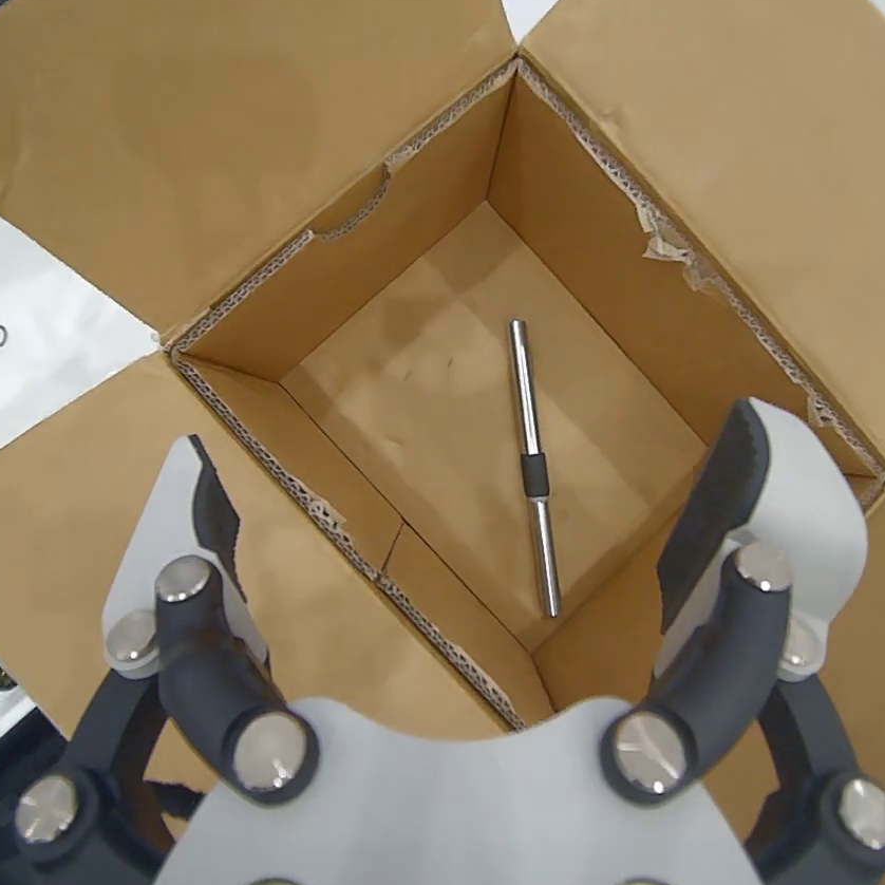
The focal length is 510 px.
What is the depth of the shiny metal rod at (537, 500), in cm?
37.7
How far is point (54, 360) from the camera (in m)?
0.380
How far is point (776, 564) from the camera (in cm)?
7.4
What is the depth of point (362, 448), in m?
0.388
